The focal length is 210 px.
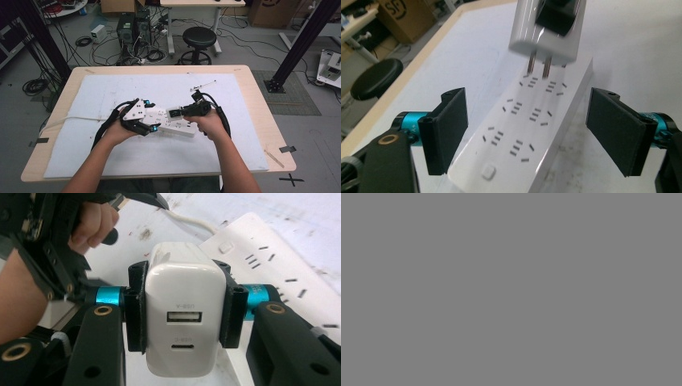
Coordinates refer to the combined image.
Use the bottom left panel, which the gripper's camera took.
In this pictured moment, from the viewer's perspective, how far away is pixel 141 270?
0.098 m

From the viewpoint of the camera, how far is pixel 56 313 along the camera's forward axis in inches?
85.79

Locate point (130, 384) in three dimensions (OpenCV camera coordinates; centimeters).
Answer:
(-4.8, 11.3, 24.1)

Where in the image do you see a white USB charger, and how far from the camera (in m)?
(185, 330), 0.090 m

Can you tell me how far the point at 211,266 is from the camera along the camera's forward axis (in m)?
0.082

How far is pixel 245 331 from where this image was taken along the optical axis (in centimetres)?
16.6

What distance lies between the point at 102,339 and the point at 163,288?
3.2cm

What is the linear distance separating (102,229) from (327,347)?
0.673 ft

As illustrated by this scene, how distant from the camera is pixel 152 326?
8.9 cm

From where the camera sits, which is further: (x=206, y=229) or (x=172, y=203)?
(x=172, y=203)

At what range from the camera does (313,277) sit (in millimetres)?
156

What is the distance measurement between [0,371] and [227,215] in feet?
0.940

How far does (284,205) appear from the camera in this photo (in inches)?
9.25

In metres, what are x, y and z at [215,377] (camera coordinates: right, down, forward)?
(0.042, 0.081, 0.190)

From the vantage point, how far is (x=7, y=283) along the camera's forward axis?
0.903ft

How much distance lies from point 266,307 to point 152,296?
0.144 feet

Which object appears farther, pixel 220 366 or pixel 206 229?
pixel 206 229

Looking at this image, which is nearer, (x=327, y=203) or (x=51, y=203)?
(x=51, y=203)
